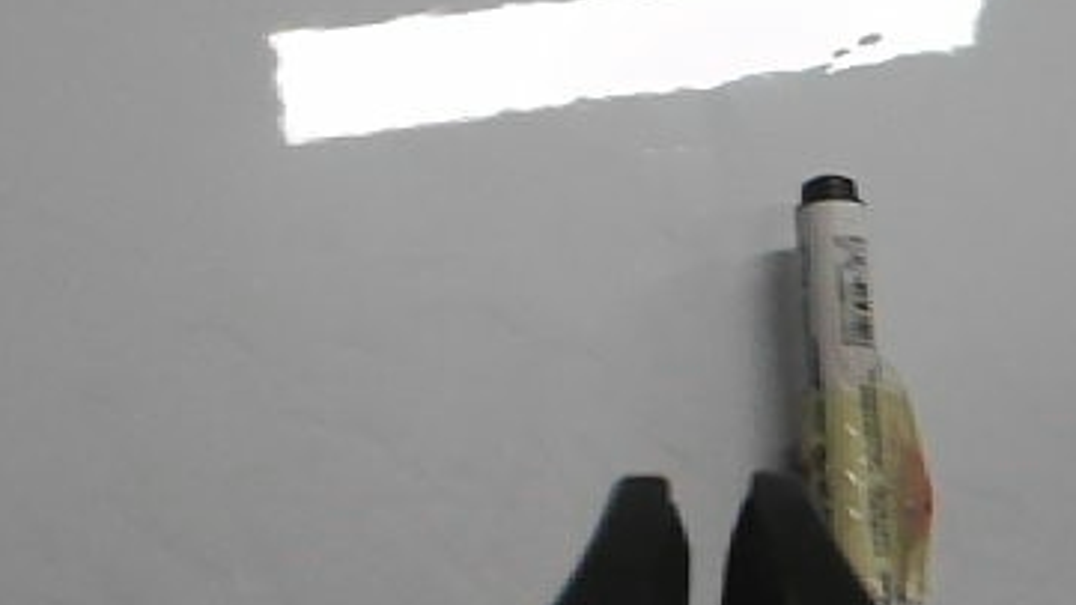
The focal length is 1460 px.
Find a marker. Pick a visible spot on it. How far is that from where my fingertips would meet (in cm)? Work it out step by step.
Where the fingertips would meet: pixel (703, 582), depth ≈ 11.6 cm
Marker: pixel (862, 454), depth ≈ 30.6 cm
Ahead = object depth − fingertip depth = 30.6 − 11.6 = 19.0 cm
Right of the fingertips ≈ 3.3 cm
Down from the fingertips ≈ 2.7 cm
Total distance = √(ahead² + right² + down²) = √(19.0² + 3.3² + 2.7²) = 19.5 cm
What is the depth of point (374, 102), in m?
0.333
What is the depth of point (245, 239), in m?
0.316
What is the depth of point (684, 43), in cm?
35.8
